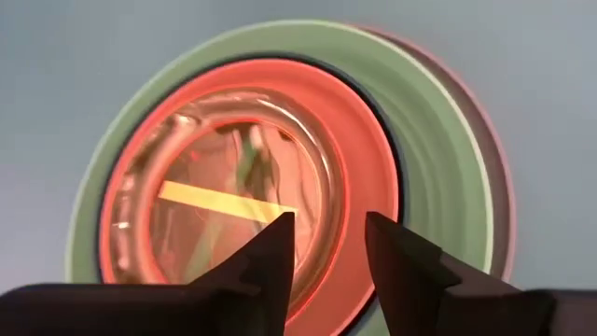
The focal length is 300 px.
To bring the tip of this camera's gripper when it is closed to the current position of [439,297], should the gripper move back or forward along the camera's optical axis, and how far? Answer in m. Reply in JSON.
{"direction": "back", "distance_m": 0.051}

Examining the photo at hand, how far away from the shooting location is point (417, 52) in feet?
0.695

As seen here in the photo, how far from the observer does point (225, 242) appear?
0.602ft

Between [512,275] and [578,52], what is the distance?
146 mm

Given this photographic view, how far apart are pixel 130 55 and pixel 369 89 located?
246mm

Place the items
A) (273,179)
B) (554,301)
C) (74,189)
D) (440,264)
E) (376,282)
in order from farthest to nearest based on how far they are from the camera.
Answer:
(74,189) → (273,179) → (376,282) → (440,264) → (554,301)

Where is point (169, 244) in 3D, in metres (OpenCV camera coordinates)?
(-0.084, 0.046, 0.191)

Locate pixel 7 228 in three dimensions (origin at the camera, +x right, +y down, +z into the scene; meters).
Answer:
(-0.263, 0.051, 0.268)

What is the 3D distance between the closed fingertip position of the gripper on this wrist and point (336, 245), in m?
0.052

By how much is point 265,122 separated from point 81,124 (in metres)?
0.205

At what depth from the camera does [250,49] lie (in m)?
0.206

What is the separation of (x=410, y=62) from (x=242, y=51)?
0.363 ft

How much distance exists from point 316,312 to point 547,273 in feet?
0.406

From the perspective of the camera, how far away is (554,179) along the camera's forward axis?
6.69 inches

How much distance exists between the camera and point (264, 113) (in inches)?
7.73

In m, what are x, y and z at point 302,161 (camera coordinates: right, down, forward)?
(0.001, -0.006, 0.184)

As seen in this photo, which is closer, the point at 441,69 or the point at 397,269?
the point at 397,269

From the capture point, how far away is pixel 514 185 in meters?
0.174

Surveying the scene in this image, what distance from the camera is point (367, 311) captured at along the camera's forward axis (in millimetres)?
142

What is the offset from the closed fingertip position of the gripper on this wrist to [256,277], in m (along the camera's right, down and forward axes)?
(-0.019, 0.003, -0.048)

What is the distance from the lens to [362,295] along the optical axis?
0.144 meters

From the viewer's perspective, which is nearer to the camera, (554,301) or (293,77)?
(554,301)

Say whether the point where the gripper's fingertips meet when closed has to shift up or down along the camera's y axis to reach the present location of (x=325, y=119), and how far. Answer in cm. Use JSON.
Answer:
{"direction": "up", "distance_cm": 5.0}

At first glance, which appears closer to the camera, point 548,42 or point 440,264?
point 440,264

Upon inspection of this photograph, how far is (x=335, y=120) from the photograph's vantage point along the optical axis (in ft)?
0.588

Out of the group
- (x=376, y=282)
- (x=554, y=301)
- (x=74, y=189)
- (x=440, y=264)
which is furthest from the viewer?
(x=74, y=189)

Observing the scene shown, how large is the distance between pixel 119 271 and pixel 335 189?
0.143 metres
